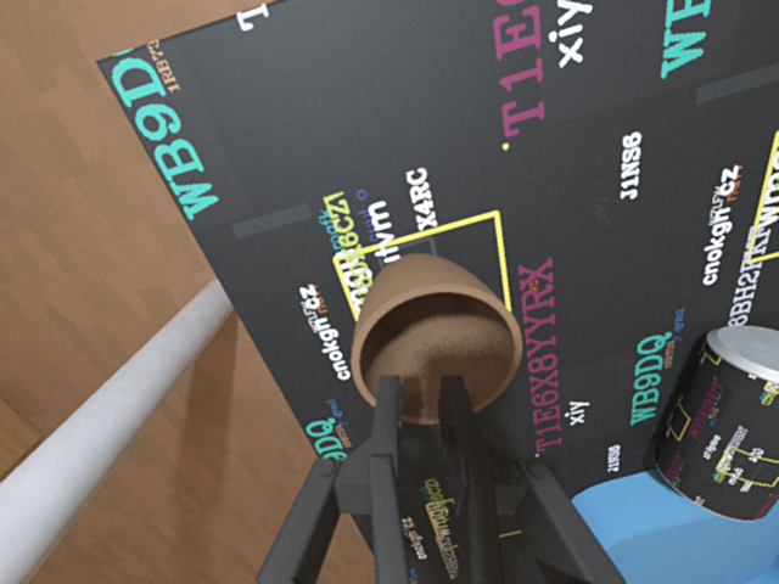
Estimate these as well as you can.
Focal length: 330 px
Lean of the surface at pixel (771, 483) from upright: 81 deg
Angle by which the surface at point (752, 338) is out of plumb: 0 deg
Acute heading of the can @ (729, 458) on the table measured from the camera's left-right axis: 88 deg
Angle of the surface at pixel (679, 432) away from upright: 12 deg
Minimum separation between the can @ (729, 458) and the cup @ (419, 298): 15 cm
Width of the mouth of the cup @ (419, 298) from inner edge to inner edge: 7 cm
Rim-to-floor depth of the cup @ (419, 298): 6 cm
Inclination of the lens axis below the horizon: 64 deg
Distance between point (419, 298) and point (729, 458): 22 cm
